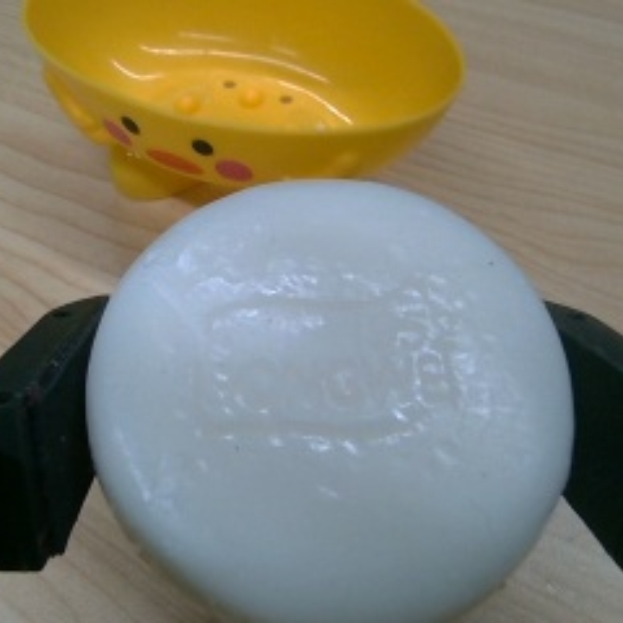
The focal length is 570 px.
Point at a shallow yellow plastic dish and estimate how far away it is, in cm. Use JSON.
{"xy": [240, 94], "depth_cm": 18.4}
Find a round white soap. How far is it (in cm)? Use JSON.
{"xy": [330, 424], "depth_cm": 6.6}
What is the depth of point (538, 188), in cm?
19.1
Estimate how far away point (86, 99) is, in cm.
14.7
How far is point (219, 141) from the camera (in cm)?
13.7
